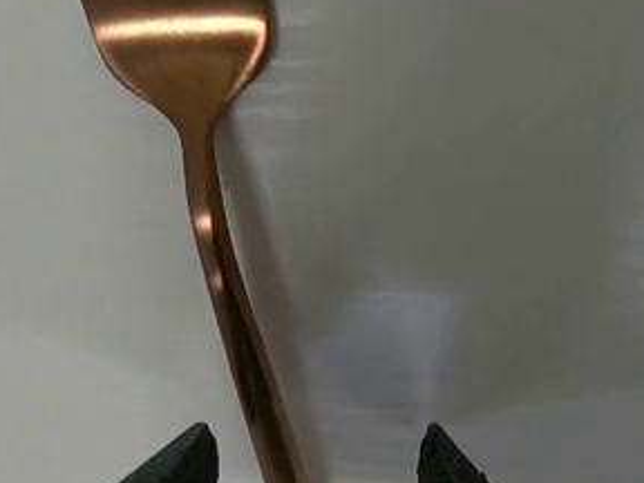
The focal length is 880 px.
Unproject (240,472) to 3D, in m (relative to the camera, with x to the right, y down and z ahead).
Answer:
(-0.016, 0.046, 0.171)

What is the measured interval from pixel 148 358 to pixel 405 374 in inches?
1.87

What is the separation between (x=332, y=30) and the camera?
0.12 m

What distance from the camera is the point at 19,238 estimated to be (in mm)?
153

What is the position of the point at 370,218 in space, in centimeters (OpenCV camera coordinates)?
(0.7, -0.3, 13.6)

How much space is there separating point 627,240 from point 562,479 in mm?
50

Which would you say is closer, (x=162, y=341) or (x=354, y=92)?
(x=354, y=92)

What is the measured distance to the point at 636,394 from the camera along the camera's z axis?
0.461 ft

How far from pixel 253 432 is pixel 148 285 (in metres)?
0.03

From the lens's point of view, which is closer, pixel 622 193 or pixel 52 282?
pixel 622 193

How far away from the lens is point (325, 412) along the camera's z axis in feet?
0.52

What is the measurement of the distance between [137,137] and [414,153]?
0.04 metres

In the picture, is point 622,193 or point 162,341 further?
point 162,341

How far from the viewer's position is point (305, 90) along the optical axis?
0.13 meters

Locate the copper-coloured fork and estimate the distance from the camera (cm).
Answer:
(182, 43), 12.6 cm

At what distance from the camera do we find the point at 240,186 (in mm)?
138

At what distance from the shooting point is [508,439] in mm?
151

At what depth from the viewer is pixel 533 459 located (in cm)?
15.2
